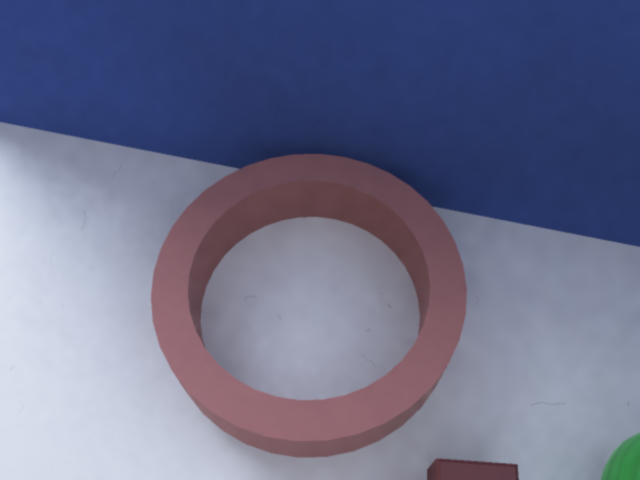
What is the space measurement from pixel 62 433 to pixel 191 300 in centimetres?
5.8

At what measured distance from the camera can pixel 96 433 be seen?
20.0 centimetres

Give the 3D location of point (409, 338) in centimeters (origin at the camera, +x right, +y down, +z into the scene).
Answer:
(3.0, 3.3, 21.5)

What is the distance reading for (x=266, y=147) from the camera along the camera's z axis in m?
0.23

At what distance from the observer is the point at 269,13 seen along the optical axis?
0.18 meters

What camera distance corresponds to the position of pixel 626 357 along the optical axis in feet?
0.69

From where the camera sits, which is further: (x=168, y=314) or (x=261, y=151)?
(x=261, y=151)

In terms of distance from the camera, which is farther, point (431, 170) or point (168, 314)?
point (431, 170)

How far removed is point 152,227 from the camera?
0.24 m

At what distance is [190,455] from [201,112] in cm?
11.5

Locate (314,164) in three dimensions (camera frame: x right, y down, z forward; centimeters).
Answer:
(-0.2, -2.6, 22.1)

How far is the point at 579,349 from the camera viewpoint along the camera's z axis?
0.21m

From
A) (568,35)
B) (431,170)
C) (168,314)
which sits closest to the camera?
(568,35)

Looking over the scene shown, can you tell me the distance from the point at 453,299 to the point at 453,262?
0.01 m

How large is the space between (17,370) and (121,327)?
3.6 cm

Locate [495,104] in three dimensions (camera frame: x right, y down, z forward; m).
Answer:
(0.052, -0.040, 0.188)

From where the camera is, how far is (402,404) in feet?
0.59

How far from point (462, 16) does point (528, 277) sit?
102 mm

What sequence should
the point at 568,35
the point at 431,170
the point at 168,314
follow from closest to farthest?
the point at 568,35 < the point at 168,314 < the point at 431,170

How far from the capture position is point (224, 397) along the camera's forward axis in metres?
0.18

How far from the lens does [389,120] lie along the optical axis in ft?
0.67

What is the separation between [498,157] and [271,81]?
0.256 feet

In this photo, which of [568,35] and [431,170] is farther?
[431,170]
